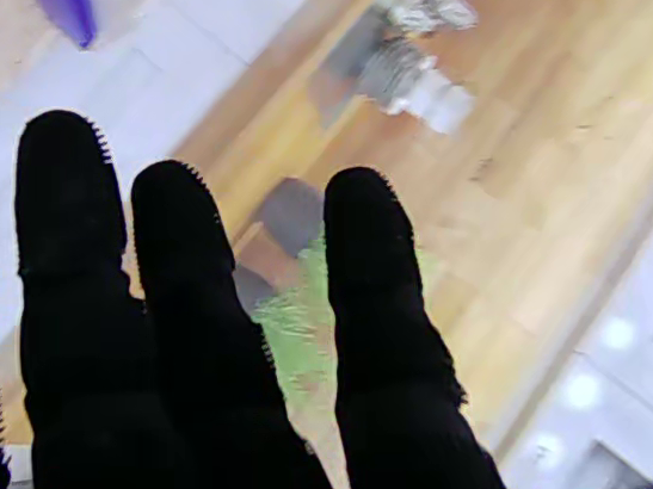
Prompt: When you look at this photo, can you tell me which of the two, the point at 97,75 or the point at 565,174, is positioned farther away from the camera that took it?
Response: point at 565,174

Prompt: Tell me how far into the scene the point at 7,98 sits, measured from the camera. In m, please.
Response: 0.451

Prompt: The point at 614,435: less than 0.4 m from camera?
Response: No.

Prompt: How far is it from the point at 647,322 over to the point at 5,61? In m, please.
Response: 0.519

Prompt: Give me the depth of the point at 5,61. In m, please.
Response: 0.393

